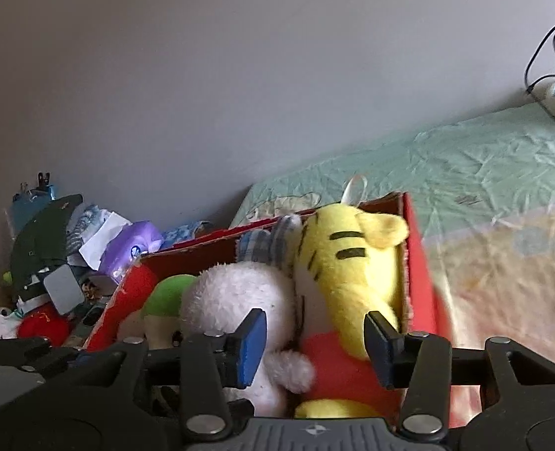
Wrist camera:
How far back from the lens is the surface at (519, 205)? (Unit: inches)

14.4 in

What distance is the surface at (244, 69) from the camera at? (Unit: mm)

627 mm

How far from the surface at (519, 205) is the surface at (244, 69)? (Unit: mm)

506 mm

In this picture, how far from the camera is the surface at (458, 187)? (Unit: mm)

451 mm

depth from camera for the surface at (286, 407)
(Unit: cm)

20.4 cm

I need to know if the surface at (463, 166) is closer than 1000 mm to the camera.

Yep

